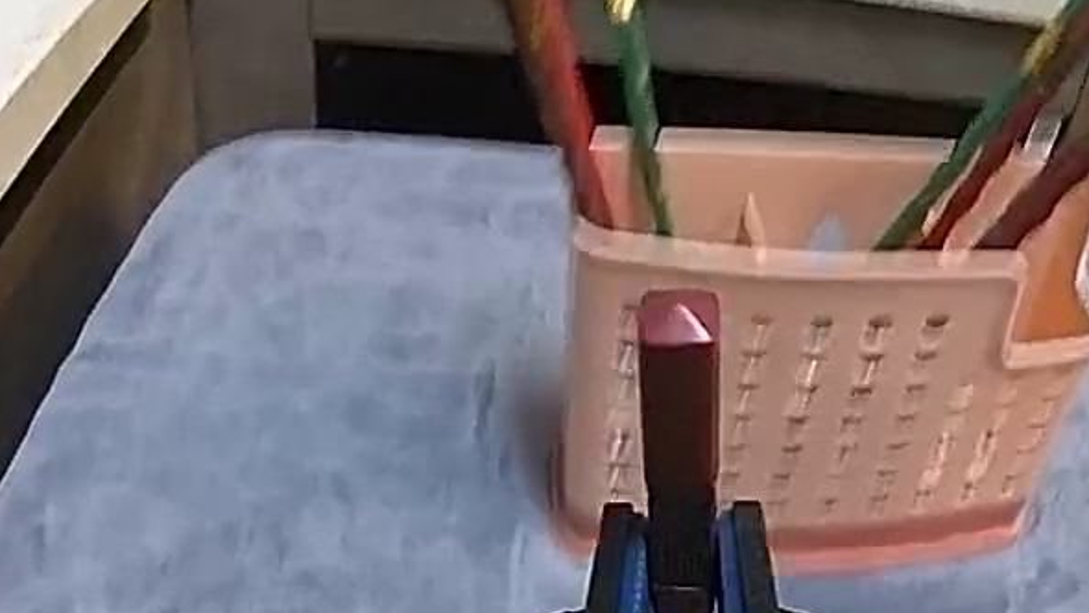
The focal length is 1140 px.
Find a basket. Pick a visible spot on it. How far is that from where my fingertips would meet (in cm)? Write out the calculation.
Where the fingertips would meet: at (679, 533), depth ≈ 13.1 cm
Basket: at (897, 394), depth ≈ 36.3 cm
Forward = object depth - fingertip depth = 36.3 - 13.1 = 23.2 cm
Right of the fingertips ≈ 7.1 cm
Down from the fingertips ≈ 1.6 cm
Straight-line distance = √(forward² + right² + down²) = √(23.2² + 7.1² + 1.6²) = 24.3 cm
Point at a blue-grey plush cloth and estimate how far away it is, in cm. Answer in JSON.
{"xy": [240, 560], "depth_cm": 38.0}
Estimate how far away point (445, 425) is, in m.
0.45
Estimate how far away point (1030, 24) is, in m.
0.82
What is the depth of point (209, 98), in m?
0.83
